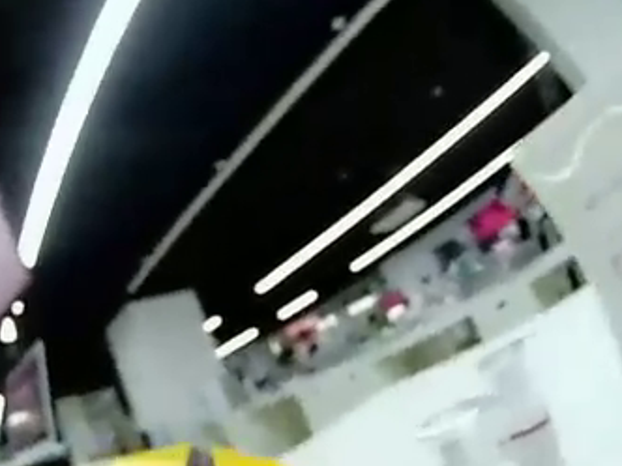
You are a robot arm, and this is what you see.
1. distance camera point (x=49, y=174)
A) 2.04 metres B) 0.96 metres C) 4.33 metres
A
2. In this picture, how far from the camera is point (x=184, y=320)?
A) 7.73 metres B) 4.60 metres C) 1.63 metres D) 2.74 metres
B
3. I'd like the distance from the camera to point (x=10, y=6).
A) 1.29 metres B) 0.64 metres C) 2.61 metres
A
